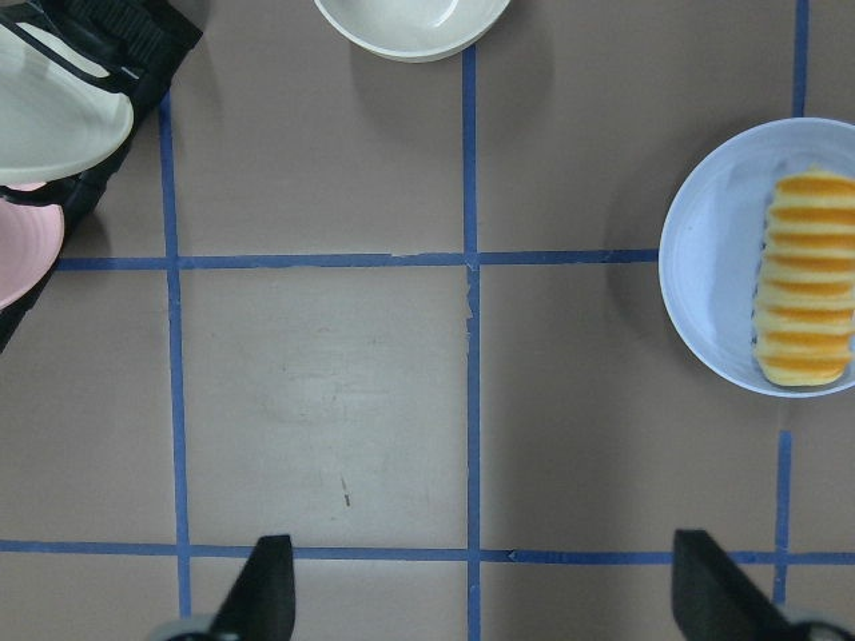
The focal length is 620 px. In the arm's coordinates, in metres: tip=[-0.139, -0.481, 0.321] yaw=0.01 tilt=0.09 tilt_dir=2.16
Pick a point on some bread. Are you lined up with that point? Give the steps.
Bread: at (802, 281)
Going straight down, the gripper lands at: (471, 380)
Gap right in the image ≈ 0.232 m
Gap up in the image ≈ 0.072 m
Image right, in the arm's axes = (cos(yaw), sin(yaw)) = (cos(0.01), sin(0.01)) = (1.000, 0.010)
Image up, in the arm's axes = (-sin(yaw), cos(yaw)) = (-0.010, 1.000)
Move = gap right * image right + gap up * image up = 0.232 * (1.000, 0.010) + 0.072 * (-0.010, 1.000) = (0.231, 0.074) m
Target = tip + move = (-0.139, -0.481) + (0.231, 0.074) = (0.092, -0.407) m
Distance to move = sqrt(0.231^2 + 0.074^2) = 0.243 m
Lined up (within 0.02 m)? 0.243 >= 0.02, so no
